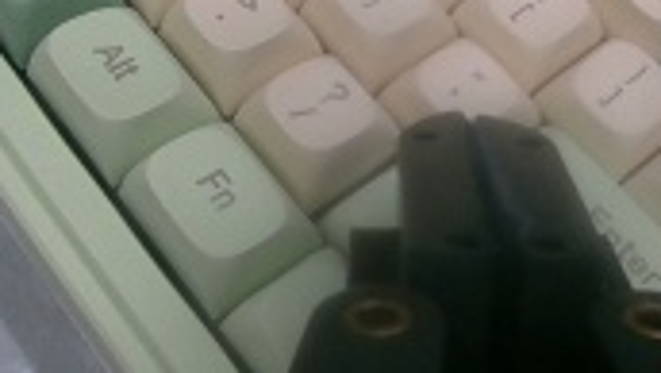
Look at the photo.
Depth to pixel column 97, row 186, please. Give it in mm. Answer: around 115 mm
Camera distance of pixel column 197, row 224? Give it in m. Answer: around 0.105 m
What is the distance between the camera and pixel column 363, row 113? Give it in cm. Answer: around 11.3 cm
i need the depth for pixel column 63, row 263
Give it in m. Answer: around 0.111 m
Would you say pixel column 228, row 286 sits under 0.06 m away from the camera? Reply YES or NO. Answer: NO
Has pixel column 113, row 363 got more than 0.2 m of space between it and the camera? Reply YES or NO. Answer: NO
